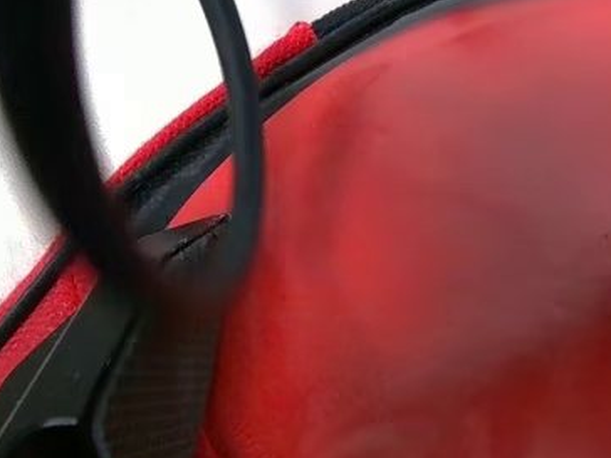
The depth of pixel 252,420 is 9.2 centimeters.
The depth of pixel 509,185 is 10.1 centimeters.
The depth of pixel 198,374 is 8.4 centimeters.
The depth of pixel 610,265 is 9.5 centimeters.
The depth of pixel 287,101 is 11.1 centimeters.
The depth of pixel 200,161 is 10.9 centimeters.
